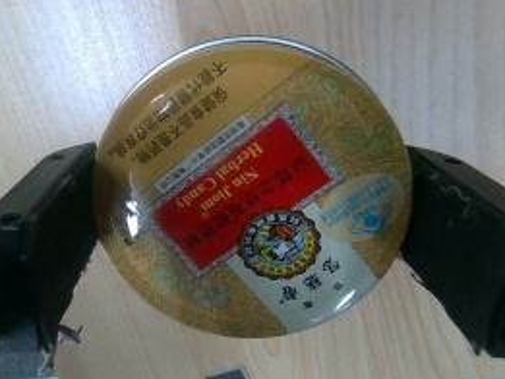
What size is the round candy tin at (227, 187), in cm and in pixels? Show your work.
Physical size: about 6.5 cm
Edges: (95, 187), (411, 187)
Size in the image = 411 - 95 = 316 px
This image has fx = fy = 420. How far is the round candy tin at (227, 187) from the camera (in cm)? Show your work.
Depth = focal length * physical size / size in the image = 420 * 6.5 / 316 = 8.6 cm
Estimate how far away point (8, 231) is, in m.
0.065
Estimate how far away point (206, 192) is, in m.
0.085
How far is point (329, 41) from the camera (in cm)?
15.9
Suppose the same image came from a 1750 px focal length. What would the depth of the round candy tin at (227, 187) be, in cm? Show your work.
Depth = focal length * physical size / size in the image = 1750 * 6.5 / 316 = 36.0 cm
